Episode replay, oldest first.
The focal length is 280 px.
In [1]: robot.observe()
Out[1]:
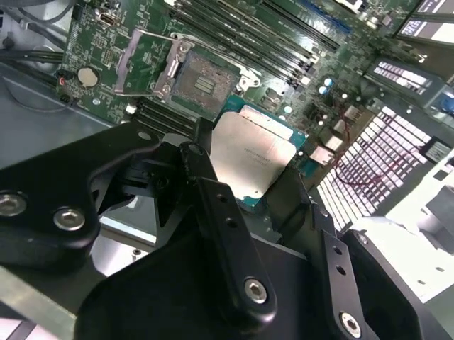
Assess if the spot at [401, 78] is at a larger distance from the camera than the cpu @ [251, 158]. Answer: yes
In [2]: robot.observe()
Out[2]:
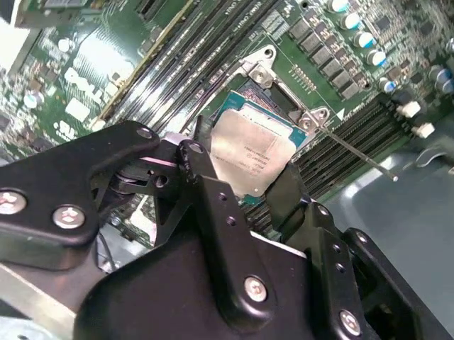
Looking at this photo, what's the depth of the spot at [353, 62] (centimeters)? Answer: approximately 17.7cm
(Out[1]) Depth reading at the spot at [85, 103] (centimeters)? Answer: approximately 31.6cm
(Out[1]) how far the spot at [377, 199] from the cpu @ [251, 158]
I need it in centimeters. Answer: approximately 14.4cm
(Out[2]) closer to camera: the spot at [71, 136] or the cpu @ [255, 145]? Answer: the cpu @ [255, 145]
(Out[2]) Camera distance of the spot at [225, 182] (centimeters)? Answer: approximately 9.6cm
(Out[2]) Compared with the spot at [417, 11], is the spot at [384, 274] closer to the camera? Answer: yes
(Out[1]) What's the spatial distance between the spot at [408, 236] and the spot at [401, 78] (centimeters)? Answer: approximately 30.5cm
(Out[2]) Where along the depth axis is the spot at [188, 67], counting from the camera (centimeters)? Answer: approximately 17.8cm
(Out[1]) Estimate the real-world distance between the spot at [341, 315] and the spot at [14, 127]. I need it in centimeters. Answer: approximately 28.7cm
